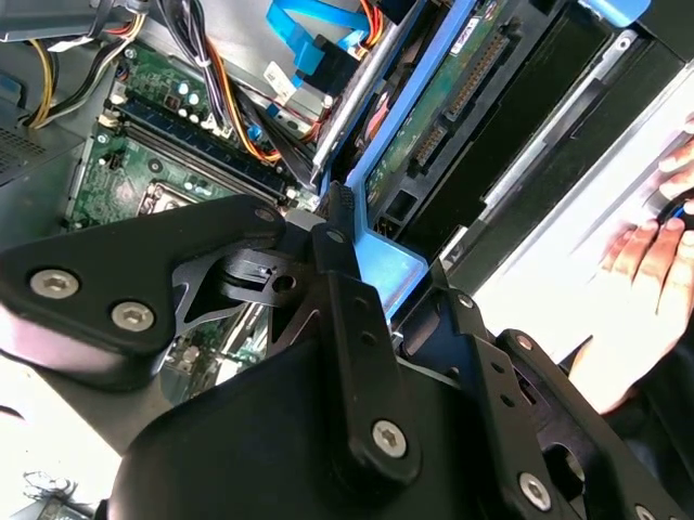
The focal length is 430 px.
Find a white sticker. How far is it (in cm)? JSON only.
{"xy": [275, 76], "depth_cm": 28.0}
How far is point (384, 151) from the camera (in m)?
0.162
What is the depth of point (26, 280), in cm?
6.5
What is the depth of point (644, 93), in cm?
17.2
